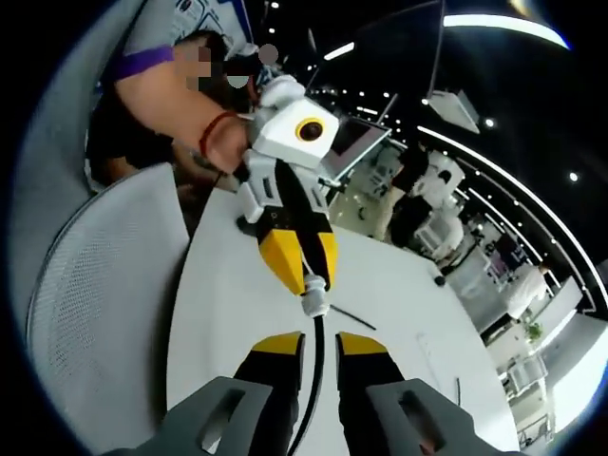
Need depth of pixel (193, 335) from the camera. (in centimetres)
22.5 centimetres
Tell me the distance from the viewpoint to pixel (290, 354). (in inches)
3.1 inches
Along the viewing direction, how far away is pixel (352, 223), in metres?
2.929 metres
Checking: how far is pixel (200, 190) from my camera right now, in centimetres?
79.9 centimetres
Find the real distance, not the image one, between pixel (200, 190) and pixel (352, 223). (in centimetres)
239.7 centimetres
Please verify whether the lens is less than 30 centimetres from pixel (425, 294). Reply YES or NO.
NO
